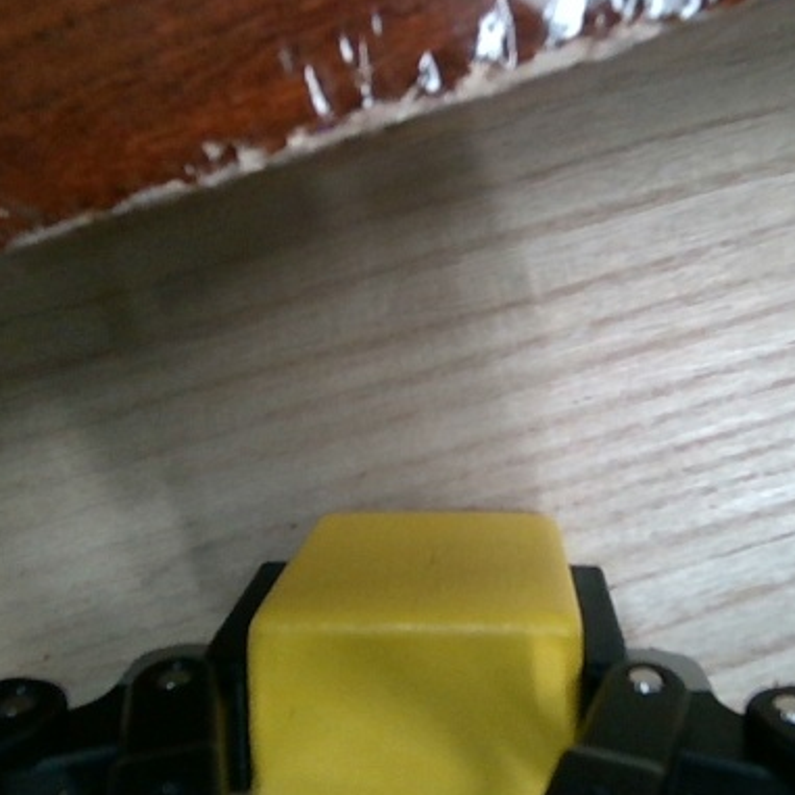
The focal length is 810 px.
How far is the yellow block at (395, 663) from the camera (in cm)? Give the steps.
Actual span ≈ 4.9 cm
Endpoints: (249, 663), (579, 663)
Span in the image = 579 − 249 = 330 px
Distance from the camera = focal length × actual span ÷ span in the image = 810 × 4.9 ÷ 330 = 12.0 cm
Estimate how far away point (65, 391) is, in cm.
16.7
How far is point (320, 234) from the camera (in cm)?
16.7
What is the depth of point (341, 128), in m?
0.082
